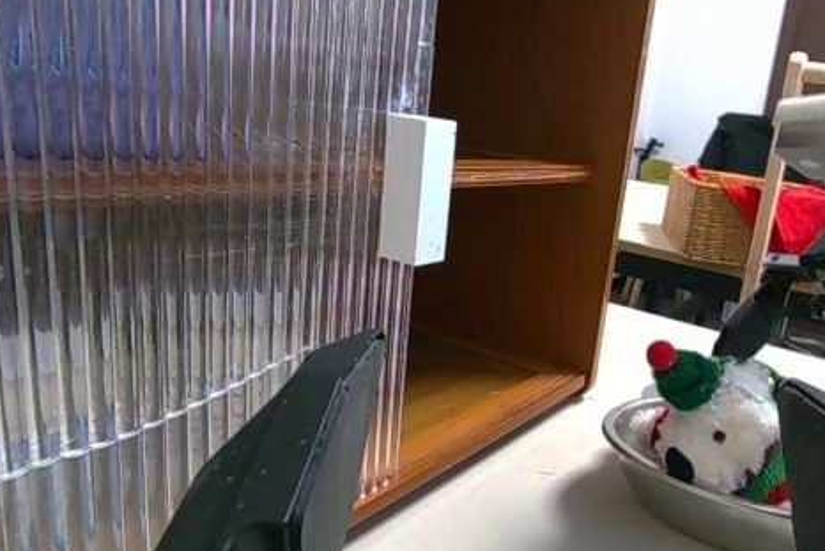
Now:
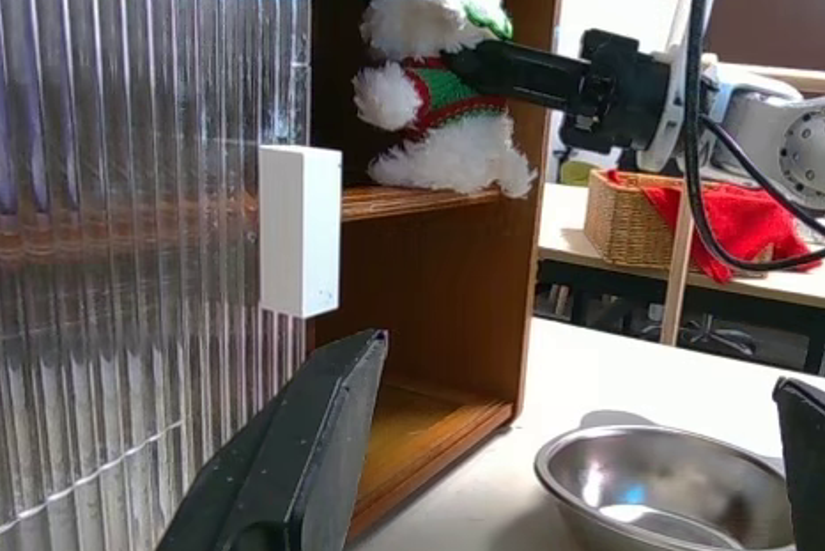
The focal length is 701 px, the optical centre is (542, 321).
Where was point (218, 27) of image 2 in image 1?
[359, 8]
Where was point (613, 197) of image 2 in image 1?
[693, 193]
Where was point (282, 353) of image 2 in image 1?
[393, 296]
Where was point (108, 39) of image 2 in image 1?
[280, 17]
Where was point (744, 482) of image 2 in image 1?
hidden
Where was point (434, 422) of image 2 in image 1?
[512, 385]
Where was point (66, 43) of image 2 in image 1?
[250, 19]
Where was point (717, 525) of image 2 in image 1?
hidden
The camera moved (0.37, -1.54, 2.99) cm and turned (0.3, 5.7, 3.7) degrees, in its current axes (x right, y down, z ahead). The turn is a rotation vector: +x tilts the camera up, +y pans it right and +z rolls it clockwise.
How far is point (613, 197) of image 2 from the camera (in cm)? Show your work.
Same point in image 1: (693, 193)
Lens distortion: small
Without the rotation = (693, 193) rotated by (-0.3, -5.7, -3.7) degrees = (613, 192)
Parallax in y = 192 − 197 = -5 px, too small to triangulate
Estimated depth ≈ 99.8 cm
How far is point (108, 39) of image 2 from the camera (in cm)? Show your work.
Same point in image 1: (280, 17)
Lens distortion: small
Without the rotation = (280, 17) rotated by (-0.3, -5.7, -3.7) degrees = (178, 28)
Parallax in x = 178 − 108 = 70 px
Pixels from centre = 178 − 542 = -364 px
Depth = (focal length × move right − pixels from centre × move ahead) ÷ parallax = (701 × 0.37 − (-364) × 2.99) ÷ 70 = (259.37 − (-1088.36)) ÷ 70 = 1347.73 ÷ 70 = 19.3 cm
